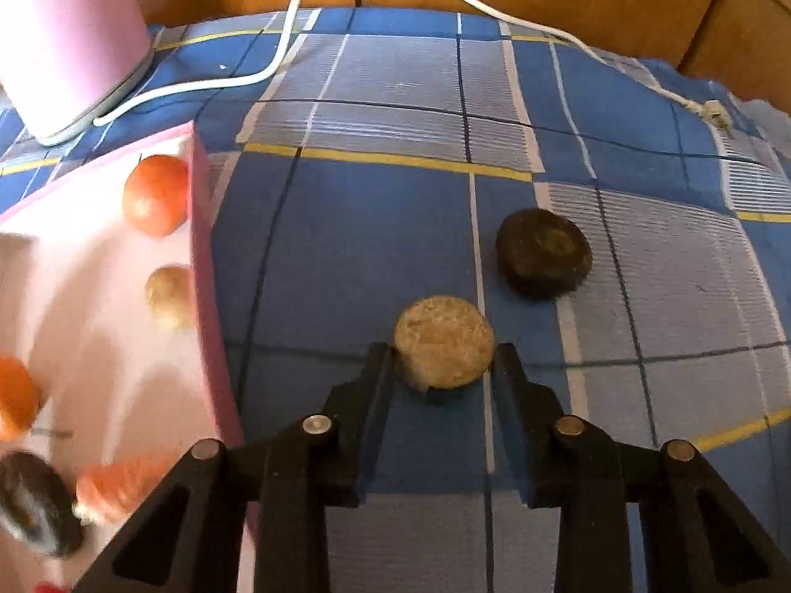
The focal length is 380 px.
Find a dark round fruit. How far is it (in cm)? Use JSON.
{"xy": [543, 254], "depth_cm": 15.2}
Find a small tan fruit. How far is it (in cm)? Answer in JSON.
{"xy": [169, 296], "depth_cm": 11.2}
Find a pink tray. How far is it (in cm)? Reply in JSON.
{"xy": [203, 257], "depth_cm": 12.8}
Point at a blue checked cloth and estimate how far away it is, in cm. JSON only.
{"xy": [353, 244], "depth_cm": 16.4}
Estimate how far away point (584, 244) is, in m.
0.159
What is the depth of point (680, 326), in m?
0.166
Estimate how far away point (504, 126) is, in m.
0.225
